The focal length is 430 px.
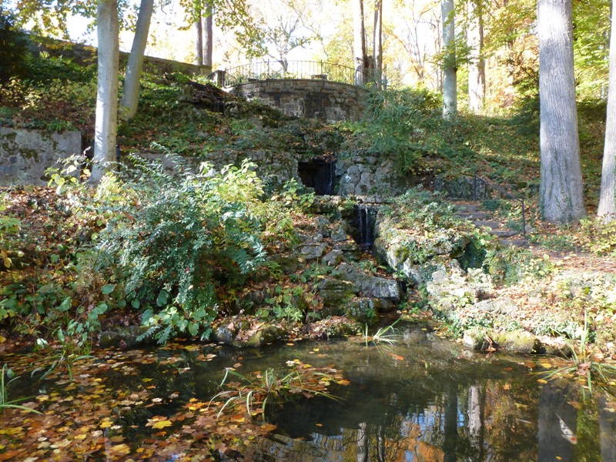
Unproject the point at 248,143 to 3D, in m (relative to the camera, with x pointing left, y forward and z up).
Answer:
(1.77, 12.62, 2.59)

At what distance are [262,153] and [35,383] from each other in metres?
9.12

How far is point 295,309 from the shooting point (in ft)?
21.2

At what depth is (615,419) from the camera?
362 centimetres

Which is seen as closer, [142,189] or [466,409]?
[466,409]

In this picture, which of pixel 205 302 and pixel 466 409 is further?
pixel 205 302

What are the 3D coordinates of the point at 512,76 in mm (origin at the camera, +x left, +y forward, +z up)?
(-9482, 19734, 7161)

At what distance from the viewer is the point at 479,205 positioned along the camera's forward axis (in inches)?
431

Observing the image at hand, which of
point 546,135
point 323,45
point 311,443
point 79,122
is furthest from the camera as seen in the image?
point 323,45

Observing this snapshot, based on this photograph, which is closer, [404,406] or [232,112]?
[404,406]

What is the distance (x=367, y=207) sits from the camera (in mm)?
10367

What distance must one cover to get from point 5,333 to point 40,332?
46 centimetres

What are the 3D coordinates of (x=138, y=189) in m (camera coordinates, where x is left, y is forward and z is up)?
(2.58, 6.50, 0.63)

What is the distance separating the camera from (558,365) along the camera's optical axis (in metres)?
4.91

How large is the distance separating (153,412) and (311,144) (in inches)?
440

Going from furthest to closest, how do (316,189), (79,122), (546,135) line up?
(316,189) > (79,122) > (546,135)

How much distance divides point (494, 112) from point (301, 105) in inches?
369

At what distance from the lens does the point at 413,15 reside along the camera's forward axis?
3178 cm

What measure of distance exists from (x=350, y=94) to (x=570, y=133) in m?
11.4

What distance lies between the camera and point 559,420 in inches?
143

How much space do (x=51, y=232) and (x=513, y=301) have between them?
7.29m

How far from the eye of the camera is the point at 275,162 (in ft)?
40.9

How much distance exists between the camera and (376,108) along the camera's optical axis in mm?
12484
